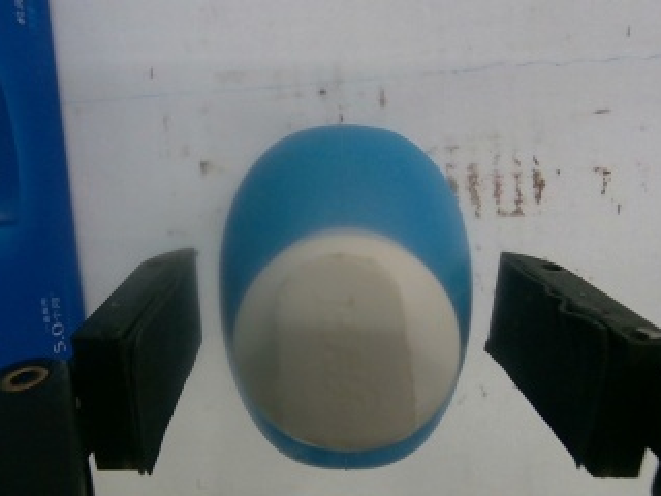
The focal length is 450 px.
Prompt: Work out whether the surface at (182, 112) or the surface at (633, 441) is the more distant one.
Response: the surface at (182, 112)

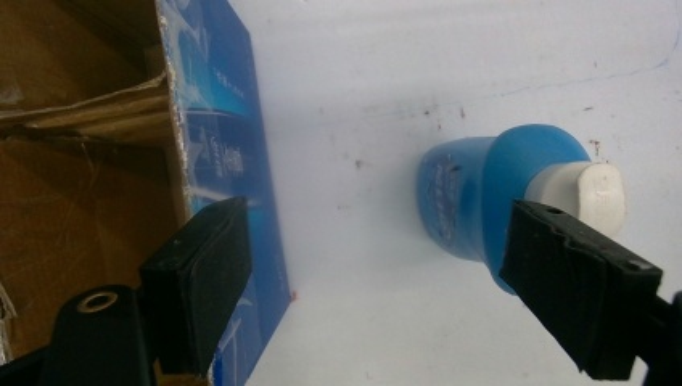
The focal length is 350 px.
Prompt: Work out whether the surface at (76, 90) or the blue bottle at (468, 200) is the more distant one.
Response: the surface at (76, 90)

